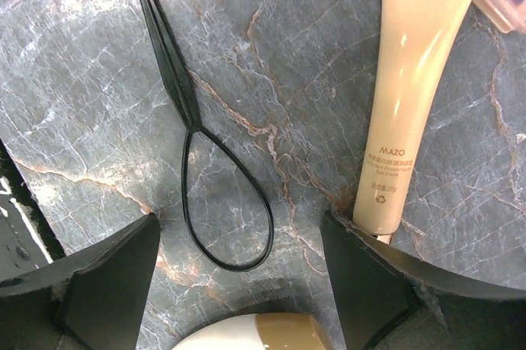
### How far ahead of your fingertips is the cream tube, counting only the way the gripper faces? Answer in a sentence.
Looking down the gripper's axis, the fingertips are behind the cream tube by 26 mm.

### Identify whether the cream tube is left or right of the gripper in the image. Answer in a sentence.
Compared with the jaws, the cream tube is off to the right.

